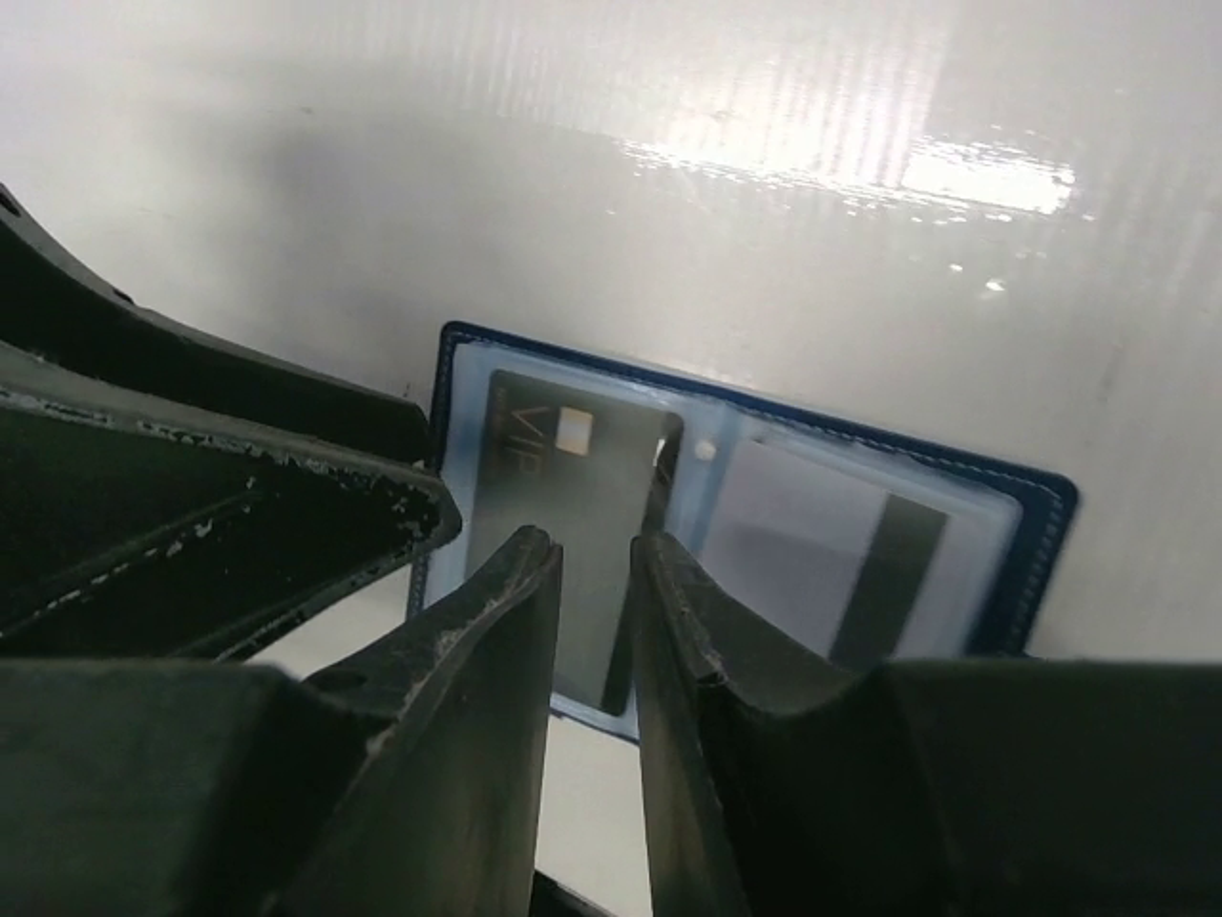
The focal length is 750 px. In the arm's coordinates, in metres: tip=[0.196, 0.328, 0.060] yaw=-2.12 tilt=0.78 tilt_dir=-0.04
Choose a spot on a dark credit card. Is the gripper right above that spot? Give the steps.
Dark credit card: pixel (575, 463)
Spot straight below the gripper: (662, 502)
Error right in the image: about -0.024 m
Error up in the image: about 0.008 m
Image right, in the arm's axes = (cos(yaw), sin(yaw)) = (cos(-2.12), sin(-2.12)) = (-0.522, -0.853)
Image up, in the arm's axes = (-sin(yaw), cos(yaw)) = (0.853, -0.522)
Move = error right * image right + error up * image up = -0.024 * (-0.522, -0.853) + 0.008 * (0.853, -0.522) = (0.019, 0.016) m
Target = tip + move = (0.196, 0.328) + (0.019, 0.016) = (0.215, 0.344) m
Distance to move = sqrt(0.019^2 + 0.016^2) = 0.025 m
Lined up (within 0.02 m)? 0.025 >= 0.02, so no
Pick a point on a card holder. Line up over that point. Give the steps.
Card holder: pixel (875, 543)
Spot straight below the gripper: (662, 502)
Error right in the image: about 0.050 m
Error up in the image: about -0.001 m
Image right, in the arm's axes = (cos(yaw), sin(yaw)) = (cos(-2.12), sin(-2.12)) = (-0.522, -0.853)
Image up, in the arm's axes = (-sin(yaw), cos(yaw)) = (0.853, -0.522)
Move = error right * image right + error up * image up = 0.050 * (-0.522, -0.853) + (-0.001) * (0.853, -0.522) = (-0.027, -0.042) m
Target = tip + move = (0.196, 0.328) + (-0.027, -0.042) = (0.169, 0.286) m
Distance to move = sqrt((-0.027)^2 + (-0.042)^2) = 0.050 m
Lined up before moving (within 0.02 m)? 0.050 >= 0.02, so no
